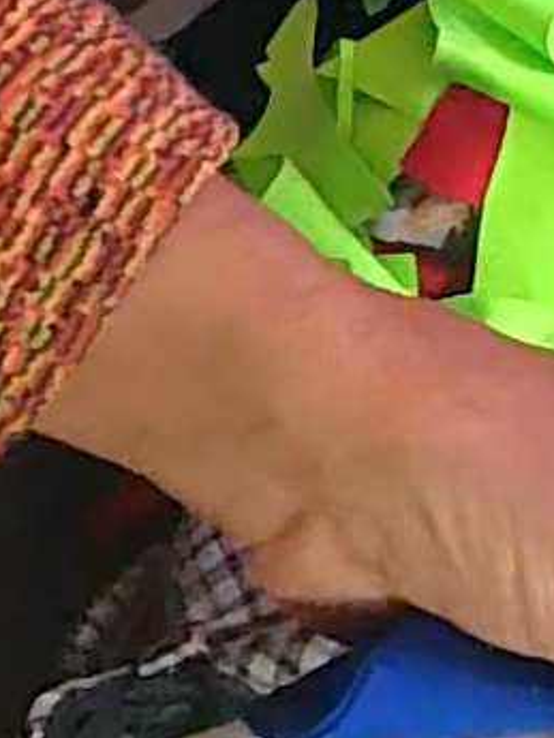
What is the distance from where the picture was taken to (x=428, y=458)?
198 millimetres

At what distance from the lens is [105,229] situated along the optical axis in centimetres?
20.5

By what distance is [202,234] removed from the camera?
8.30 inches

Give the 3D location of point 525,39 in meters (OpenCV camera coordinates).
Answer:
(0.101, -0.134, 0.505)

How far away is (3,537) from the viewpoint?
743 millimetres

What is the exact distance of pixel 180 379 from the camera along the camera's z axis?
0.21m

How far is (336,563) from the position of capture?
8.52 inches

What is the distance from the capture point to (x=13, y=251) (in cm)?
20.7

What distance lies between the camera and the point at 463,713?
8.36 inches

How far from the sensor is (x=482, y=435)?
0.20 meters

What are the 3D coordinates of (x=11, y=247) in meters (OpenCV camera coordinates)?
(-0.041, -0.020, 0.207)
